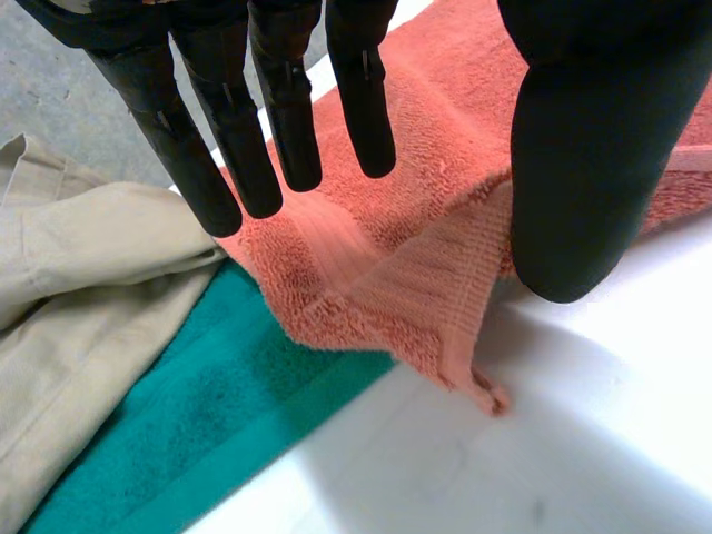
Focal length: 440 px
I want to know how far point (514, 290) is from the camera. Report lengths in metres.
about 0.155 m
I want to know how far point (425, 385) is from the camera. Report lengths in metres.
about 0.149 m
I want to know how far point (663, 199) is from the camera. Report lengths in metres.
about 0.139 m
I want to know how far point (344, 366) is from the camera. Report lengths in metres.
about 0.170 m
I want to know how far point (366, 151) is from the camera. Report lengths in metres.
about 0.143 m
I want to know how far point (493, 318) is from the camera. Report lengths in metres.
about 0.152 m
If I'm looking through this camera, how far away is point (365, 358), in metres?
about 0.168 m
